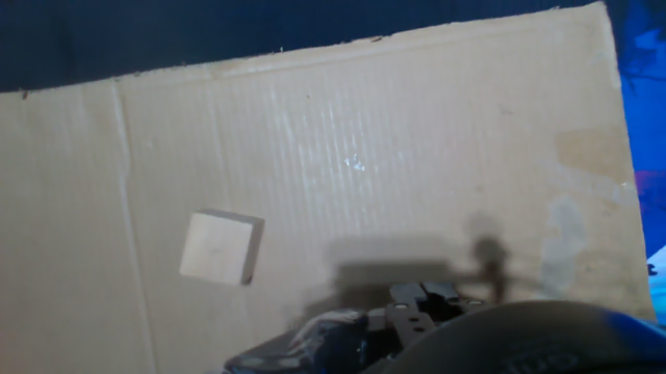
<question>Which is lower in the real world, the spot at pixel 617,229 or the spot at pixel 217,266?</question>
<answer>the spot at pixel 617,229</answer>
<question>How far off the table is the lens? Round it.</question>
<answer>0.41 m</answer>
